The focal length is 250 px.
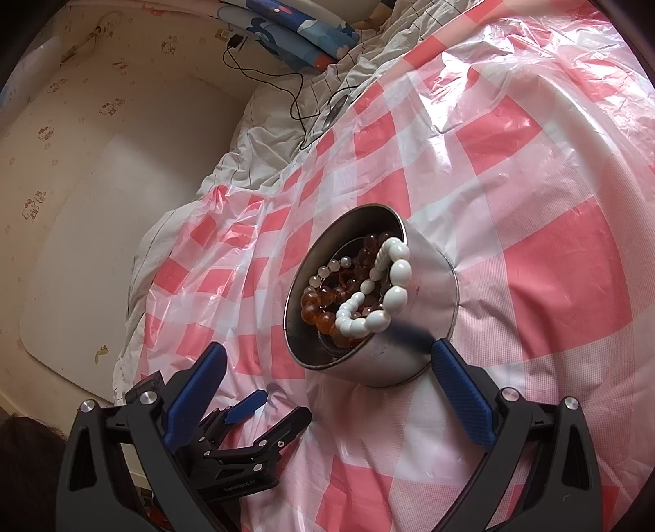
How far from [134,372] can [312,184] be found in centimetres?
47.2

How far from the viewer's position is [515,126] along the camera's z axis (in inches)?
3.98

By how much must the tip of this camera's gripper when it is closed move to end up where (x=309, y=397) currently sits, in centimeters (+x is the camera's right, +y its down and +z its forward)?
(-1.6, 5.7, 4.4)

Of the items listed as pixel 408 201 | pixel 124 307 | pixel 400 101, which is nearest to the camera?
pixel 408 201

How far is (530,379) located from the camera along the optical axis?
0.214 feet

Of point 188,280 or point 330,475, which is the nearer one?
point 330,475

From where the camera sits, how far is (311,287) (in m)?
0.168

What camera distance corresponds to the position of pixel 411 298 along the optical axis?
0.094 meters

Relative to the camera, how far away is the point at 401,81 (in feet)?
0.793

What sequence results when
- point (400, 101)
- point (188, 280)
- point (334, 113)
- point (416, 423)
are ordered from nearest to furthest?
point (416, 423) < point (400, 101) < point (188, 280) < point (334, 113)

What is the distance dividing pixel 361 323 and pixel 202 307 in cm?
34.2

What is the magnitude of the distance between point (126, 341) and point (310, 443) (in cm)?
51.2

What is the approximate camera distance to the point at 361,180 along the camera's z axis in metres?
0.234

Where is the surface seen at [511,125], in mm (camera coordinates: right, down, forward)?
(113, -92, 104)

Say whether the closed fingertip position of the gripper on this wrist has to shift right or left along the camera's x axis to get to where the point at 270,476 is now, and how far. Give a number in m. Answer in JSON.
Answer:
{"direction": "left", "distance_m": 0.040}

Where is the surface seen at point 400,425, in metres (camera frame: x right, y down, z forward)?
(0.035, 0.074, 0.103)

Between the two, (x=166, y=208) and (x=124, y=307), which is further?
(x=166, y=208)

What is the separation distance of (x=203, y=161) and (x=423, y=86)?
2.896 feet

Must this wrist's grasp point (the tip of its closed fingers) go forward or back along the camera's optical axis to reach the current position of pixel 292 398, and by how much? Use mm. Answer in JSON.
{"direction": "forward", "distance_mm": 68}

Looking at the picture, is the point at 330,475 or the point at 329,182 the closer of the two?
the point at 330,475

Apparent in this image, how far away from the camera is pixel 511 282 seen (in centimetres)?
8.9

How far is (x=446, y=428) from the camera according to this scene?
0.084 m

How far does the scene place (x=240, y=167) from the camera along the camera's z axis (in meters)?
0.603

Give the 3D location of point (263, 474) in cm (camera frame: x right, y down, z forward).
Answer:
(-4.3, 13.2, 12.3)

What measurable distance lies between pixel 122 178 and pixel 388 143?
35.64 inches

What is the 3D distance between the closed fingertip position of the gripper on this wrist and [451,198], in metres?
0.115

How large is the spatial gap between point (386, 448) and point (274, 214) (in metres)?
0.399
